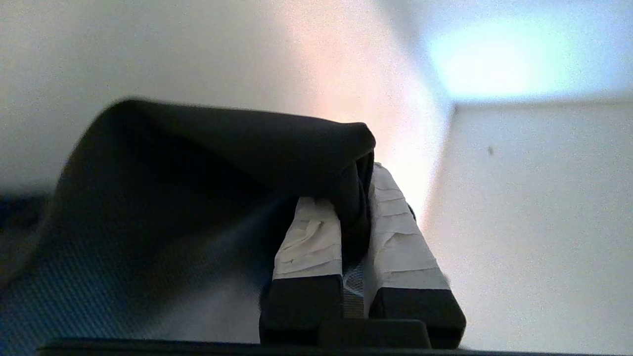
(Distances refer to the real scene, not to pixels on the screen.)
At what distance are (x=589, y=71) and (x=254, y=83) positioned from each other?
619mm

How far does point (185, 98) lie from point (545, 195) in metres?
0.664

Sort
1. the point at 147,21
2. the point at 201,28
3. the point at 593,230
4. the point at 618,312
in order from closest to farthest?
the point at 147,21
the point at 201,28
the point at 618,312
the point at 593,230

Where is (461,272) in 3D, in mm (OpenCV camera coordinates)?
(290, 186, 647)

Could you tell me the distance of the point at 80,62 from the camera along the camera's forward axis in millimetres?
193

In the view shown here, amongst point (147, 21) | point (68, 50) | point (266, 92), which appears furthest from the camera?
point (266, 92)

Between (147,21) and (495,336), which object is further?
(495,336)

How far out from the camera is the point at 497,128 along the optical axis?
0.707m

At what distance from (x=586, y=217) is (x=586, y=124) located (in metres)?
0.186

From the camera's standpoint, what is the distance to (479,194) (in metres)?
0.689

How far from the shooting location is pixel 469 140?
738 mm

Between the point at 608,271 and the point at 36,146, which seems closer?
the point at 36,146

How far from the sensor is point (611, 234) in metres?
0.530

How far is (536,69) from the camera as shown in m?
0.590

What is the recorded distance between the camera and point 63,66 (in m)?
0.187

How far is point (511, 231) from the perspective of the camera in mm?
625

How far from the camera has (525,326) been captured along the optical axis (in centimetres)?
54.6

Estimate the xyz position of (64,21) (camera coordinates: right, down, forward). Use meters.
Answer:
(-0.146, -0.092, 0.182)

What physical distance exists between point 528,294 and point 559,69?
40.9 centimetres

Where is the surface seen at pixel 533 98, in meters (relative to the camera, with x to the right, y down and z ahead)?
(0.453, -0.174, 0.667)

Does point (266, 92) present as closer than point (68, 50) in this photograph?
No

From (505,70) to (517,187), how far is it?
23.3cm

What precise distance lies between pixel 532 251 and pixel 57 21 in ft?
2.352
